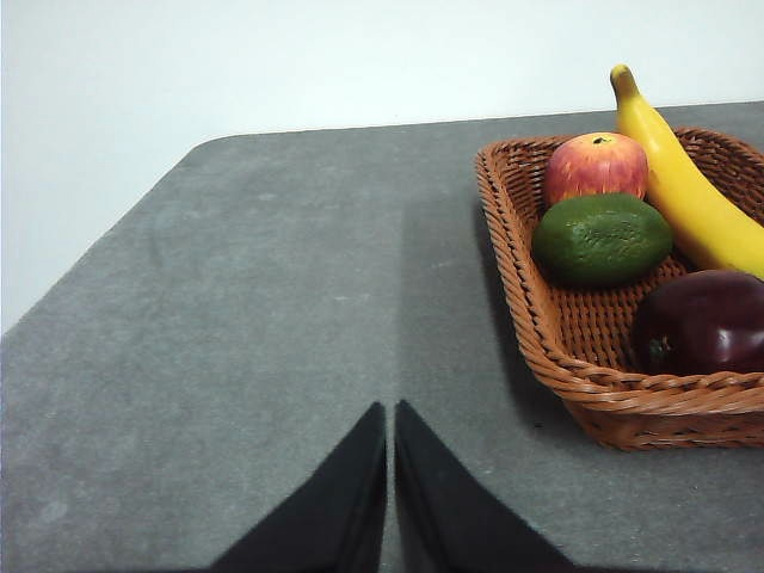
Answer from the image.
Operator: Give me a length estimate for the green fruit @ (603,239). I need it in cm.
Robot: 8.1
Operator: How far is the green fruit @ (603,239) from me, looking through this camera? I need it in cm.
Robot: 31.5
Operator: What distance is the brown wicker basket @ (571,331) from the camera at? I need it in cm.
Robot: 31.1
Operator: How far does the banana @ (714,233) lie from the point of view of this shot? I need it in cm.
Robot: 32.4
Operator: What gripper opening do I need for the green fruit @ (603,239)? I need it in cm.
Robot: 5.5
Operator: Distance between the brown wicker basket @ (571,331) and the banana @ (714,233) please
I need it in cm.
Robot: 10.7
